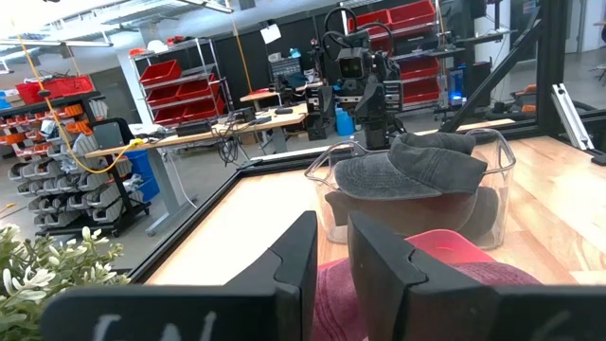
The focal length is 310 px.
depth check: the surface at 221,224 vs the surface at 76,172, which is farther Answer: The surface at 76,172 sits farther back.
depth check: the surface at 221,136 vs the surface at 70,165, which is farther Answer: The surface at 70,165 sits farther back.
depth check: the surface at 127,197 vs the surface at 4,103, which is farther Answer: The surface at 127,197 sits farther back.
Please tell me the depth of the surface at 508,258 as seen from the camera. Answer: It's about 35 cm away.
